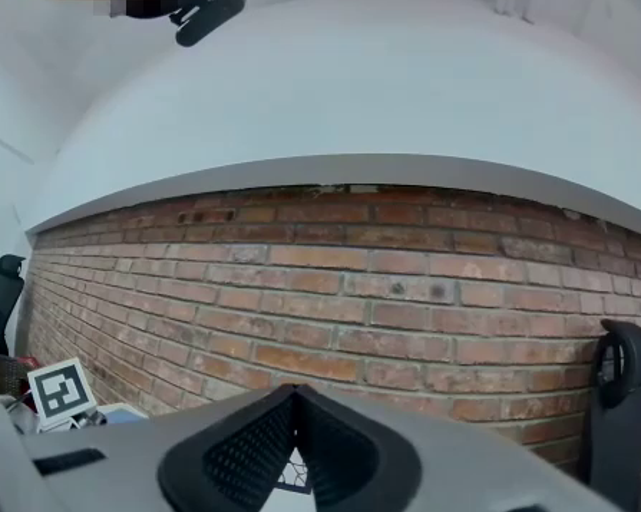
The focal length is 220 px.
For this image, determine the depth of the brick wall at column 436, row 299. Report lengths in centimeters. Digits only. 41.9
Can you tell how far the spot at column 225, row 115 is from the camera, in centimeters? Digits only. 54.4
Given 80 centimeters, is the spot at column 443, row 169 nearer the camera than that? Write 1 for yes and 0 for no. 1
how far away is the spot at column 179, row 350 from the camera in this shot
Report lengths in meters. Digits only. 0.465
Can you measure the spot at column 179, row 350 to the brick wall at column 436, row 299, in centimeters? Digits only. 63.3
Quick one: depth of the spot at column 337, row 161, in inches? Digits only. 17.1
